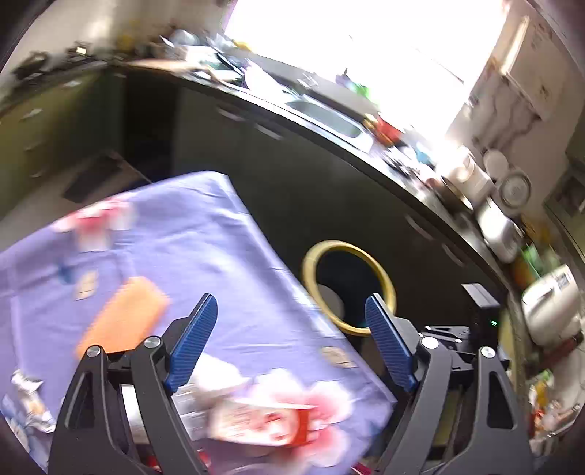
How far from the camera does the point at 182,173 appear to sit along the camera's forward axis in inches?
40.45

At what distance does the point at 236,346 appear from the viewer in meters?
0.262

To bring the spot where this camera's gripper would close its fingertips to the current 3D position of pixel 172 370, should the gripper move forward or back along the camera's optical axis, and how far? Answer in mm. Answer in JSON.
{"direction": "back", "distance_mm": 68}

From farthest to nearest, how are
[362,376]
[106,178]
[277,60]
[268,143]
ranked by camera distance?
[106,178]
[277,60]
[268,143]
[362,376]

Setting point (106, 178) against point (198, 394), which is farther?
point (106, 178)

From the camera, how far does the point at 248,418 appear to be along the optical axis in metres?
0.179

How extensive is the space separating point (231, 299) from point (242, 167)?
2.215 ft

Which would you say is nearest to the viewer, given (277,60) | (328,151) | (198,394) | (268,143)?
(198,394)

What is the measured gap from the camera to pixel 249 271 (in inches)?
13.50

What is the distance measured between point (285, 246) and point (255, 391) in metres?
0.798

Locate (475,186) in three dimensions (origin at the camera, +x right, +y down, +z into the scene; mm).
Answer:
(903, -261, 801)

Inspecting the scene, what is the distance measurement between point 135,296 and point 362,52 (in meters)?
1.390

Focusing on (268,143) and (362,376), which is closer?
(362,376)

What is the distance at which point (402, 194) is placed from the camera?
0.649 metres

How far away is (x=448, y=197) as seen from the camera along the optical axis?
71.7 cm

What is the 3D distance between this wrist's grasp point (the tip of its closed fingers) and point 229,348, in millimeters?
181

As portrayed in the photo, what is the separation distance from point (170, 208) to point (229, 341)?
239mm

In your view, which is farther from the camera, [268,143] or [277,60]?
[277,60]

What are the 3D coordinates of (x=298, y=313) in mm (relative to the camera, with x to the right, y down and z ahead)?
(12, 110, 324)

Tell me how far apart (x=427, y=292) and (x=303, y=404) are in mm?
808

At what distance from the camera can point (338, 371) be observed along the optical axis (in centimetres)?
28.3

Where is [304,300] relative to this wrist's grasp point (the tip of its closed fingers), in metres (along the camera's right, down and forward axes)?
(0.021, 0.059, 0.208)

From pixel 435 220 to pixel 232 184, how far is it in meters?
0.807

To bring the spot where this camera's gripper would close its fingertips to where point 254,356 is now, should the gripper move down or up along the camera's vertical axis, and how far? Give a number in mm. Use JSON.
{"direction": "down", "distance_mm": 117}

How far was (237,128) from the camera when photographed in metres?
0.758

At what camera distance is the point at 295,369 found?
0.267m

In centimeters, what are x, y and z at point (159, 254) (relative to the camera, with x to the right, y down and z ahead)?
(-19.7, 2.2, 29.8)
